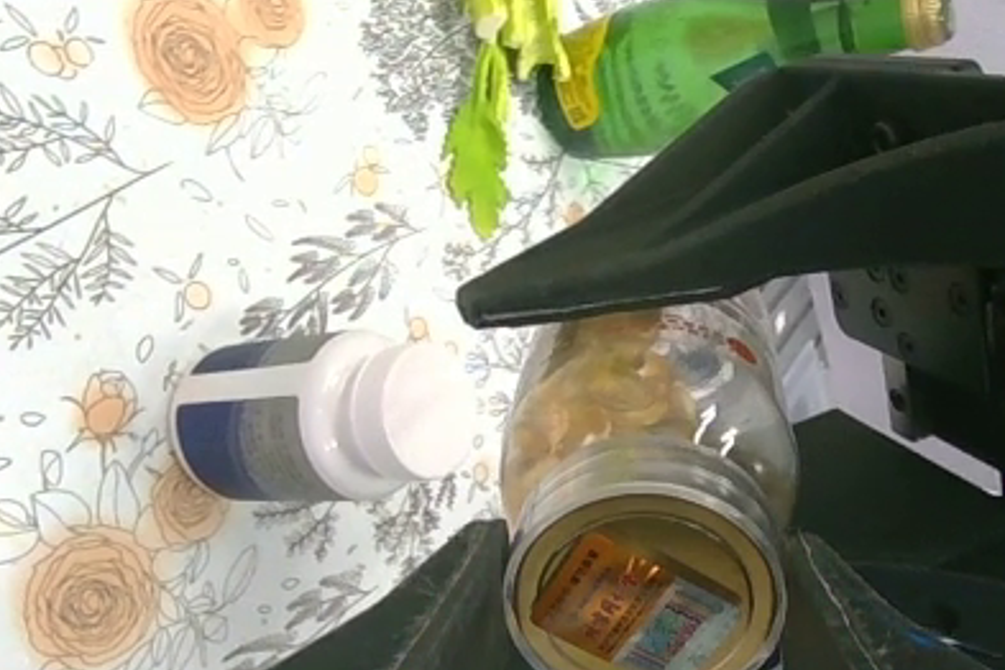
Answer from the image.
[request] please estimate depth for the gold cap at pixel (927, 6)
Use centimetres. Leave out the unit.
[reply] 39.9
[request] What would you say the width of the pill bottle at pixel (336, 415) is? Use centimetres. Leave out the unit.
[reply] 4.7
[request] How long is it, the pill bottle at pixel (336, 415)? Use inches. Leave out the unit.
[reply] 3.7
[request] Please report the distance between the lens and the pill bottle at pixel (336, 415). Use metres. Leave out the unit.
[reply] 0.275
